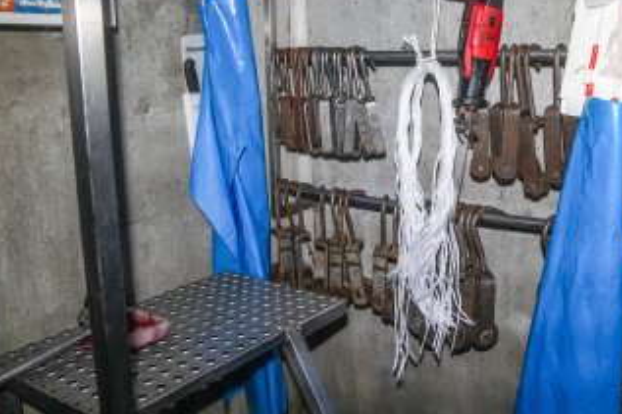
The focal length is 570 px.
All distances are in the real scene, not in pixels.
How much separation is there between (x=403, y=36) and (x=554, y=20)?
22.7 inches

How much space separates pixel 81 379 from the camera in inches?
55.9

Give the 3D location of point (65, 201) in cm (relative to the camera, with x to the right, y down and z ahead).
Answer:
(-70, -3, 187)

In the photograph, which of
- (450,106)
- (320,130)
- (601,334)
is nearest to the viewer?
(601,334)

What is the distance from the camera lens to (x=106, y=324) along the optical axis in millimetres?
1104

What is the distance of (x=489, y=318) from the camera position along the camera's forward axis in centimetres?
204

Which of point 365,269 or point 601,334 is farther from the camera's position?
point 365,269

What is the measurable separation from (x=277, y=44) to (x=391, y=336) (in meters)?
1.34

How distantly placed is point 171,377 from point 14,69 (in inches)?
37.5

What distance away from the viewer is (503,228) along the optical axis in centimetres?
200

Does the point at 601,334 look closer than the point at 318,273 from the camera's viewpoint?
Yes

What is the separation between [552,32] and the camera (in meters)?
1.79

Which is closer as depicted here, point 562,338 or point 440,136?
point 562,338

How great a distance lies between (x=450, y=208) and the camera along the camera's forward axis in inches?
76.3

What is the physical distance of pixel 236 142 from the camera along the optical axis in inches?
83.2

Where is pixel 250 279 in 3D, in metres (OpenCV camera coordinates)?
(-0.17, 0.22, 1.92)

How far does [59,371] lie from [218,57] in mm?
1078

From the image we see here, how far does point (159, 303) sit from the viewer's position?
69.8 inches

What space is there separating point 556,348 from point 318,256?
1044 millimetres

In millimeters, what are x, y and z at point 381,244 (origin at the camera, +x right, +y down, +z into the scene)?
(280, 138, 2178)

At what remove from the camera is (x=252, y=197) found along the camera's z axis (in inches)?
87.4

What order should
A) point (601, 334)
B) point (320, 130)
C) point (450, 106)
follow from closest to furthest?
point (601, 334) < point (450, 106) < point (320, 130)

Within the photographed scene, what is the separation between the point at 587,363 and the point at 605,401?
0.13 m
